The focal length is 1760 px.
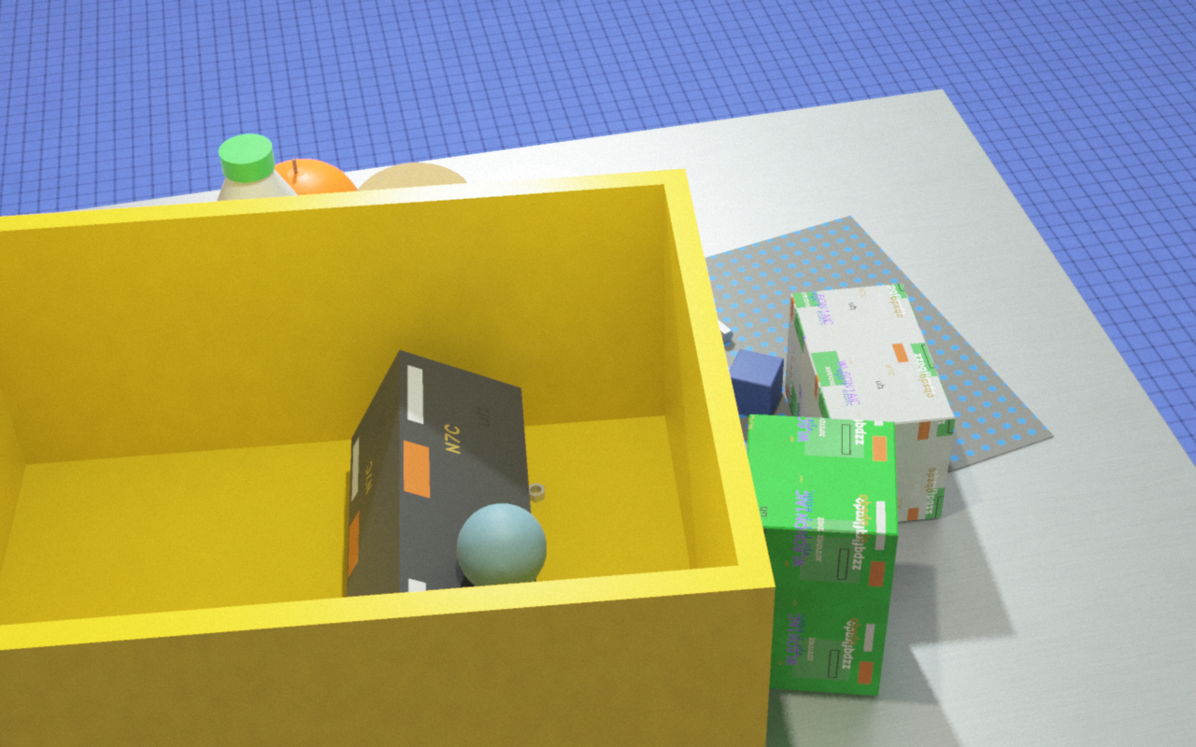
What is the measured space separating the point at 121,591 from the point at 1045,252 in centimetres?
62.1

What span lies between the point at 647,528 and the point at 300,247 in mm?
244

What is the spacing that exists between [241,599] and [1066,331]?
0.53 meters

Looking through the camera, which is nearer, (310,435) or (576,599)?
(576,599)

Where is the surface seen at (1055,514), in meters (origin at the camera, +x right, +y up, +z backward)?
(0.254, -0.079, -0.978)

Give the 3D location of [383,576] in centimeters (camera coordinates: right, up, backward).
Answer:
(-10.3, -9.8, -84.5)

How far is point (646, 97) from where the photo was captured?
2.60 metres

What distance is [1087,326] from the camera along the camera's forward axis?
1.10 meters

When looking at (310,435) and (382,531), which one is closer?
(382,531)

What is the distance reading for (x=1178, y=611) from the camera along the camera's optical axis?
0.92m

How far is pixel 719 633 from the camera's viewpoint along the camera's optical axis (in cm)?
73.3

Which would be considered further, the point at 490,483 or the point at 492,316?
the point at 492,316

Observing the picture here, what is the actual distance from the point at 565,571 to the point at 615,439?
10.7 cm

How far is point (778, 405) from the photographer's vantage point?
105.0 centimetres

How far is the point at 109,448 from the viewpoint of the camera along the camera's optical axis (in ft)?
3.35

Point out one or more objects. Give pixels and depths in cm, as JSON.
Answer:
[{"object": "ball", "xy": [501, 546], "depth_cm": 81.4}, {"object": "box", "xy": [827, 546], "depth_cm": 81.8}]

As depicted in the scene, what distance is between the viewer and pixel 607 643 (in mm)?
731

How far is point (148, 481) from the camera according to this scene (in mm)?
1011
